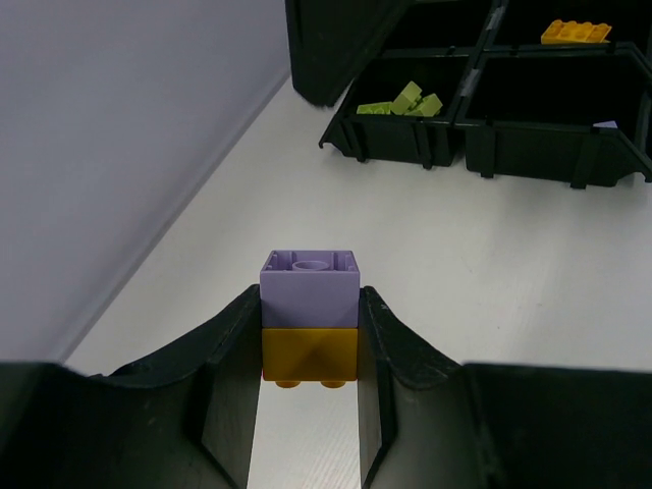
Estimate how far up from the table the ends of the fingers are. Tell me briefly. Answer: To bring its tips level with the table, the hand must descend 9.6 inches.
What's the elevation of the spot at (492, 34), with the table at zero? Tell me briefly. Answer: The spot at (492, 34) is 3.2 inches above the table.
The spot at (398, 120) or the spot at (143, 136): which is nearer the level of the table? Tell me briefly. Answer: Of the spot at (398, 120) and the spot at (143, 136), the spot at (398, 120) is lower.
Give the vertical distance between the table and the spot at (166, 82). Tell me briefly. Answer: Relative to the table, the height of the spot at (166, 82) is 4.9 inches.
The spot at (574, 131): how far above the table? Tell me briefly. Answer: Relative to the table, the height of the spot at (574, 131) is 3.1 inches.
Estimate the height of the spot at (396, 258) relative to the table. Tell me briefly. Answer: The spot at (396, 258) is 0.0 inches above the table.
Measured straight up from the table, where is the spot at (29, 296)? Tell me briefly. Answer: Relative to the table, the height of the spot at (29, 296) is 2.7 inches.
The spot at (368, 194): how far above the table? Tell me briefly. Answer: Measured up from the table, the spot at (368, 194) is at 0.0 inches.
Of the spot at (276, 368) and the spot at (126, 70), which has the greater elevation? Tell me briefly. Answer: Of the spot at (276, 368) and the spot at (126, 70), the spot at (276, 368) is higher.
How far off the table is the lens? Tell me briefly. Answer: The lens's height over the table is 14.5 inches.
